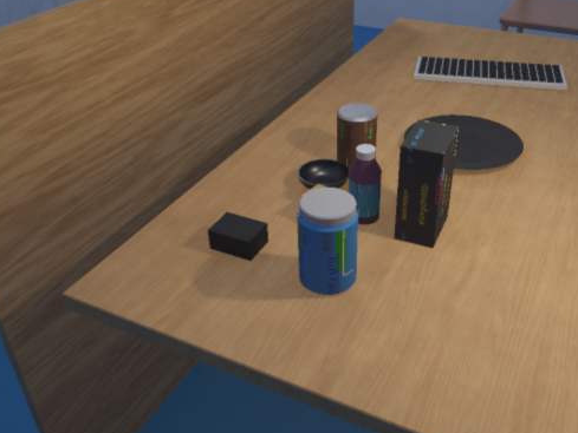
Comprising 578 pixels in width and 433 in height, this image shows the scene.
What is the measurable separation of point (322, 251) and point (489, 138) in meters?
0.581

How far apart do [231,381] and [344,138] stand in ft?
2.525

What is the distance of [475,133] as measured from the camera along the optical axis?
1.270 m

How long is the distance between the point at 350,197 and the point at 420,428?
0.309m

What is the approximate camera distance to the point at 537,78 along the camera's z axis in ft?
4.798

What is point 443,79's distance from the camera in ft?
4.927

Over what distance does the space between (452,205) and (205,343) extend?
493mm

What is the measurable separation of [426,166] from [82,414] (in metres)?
0.870

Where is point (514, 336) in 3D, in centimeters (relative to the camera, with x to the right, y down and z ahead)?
(29.5, 15.7, 81.3)

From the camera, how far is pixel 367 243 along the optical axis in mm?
988

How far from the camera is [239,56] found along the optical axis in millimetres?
1472

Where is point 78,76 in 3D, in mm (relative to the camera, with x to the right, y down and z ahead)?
(-352, -236, 1053)

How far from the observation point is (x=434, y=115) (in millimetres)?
1358

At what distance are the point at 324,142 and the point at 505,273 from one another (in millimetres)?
493

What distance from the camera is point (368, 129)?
112.1 centimetres

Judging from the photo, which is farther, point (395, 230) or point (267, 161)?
point (267, 161)

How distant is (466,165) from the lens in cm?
115.2

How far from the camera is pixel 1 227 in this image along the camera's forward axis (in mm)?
995

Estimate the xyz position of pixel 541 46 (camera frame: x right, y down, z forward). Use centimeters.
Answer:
(69.6, -46.8, 168.4)
